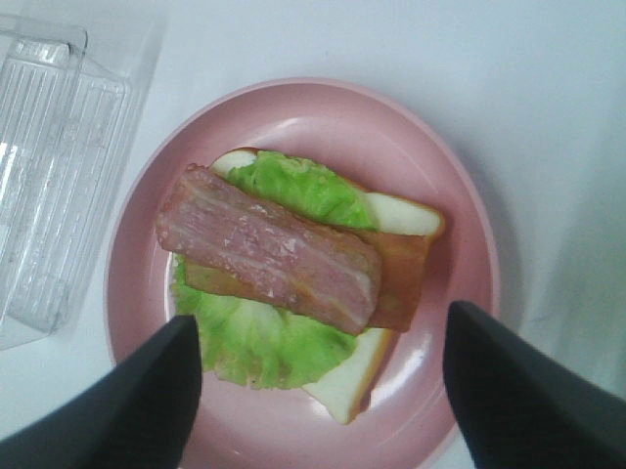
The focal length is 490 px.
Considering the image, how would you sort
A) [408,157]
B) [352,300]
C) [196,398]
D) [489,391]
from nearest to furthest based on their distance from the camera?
1. [489,391]
2. [196,398]
3. [352,300]
4. [408,157]

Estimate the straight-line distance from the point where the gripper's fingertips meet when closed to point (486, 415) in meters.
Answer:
0.042

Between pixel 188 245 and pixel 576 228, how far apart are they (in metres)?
0.189

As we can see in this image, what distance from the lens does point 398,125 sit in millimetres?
230

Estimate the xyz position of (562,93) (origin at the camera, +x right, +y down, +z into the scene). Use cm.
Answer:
(11.6, -5.8, 23.0)

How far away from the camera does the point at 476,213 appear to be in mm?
208

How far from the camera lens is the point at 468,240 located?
22.1 cm

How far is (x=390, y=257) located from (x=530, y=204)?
74mm

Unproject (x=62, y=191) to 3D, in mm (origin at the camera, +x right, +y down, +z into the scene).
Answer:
(-167, -17, 327)

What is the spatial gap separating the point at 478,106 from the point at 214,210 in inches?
5.61

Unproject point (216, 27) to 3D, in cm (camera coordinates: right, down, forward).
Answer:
(-5.9, -11.5, 29.8)

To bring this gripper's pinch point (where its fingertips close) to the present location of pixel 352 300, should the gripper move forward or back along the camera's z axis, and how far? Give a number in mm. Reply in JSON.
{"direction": "forward", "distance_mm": 97}

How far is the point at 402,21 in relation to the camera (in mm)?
260

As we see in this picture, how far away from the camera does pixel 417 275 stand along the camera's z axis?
8.18 inches

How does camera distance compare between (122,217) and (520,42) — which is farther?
(122,217)

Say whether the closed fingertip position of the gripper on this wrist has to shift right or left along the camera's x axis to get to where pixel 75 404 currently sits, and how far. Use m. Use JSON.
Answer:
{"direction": "left", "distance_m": 0.038}

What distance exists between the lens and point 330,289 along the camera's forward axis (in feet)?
0.736

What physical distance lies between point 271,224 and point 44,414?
0.209 meters

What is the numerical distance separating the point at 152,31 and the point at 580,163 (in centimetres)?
25.8

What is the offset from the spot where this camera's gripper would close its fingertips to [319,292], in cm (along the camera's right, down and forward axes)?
(0.2, 0.4, 10.6)

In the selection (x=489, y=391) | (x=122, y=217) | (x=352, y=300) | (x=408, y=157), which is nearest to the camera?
(x=489, y=391)

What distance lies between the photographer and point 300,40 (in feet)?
0.917

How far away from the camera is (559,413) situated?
0.239ft

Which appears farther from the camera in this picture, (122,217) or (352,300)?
(122,217)

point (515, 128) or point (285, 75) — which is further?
point (285, 75)

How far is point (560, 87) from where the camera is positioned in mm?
231

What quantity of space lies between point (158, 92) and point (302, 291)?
0.545 ft
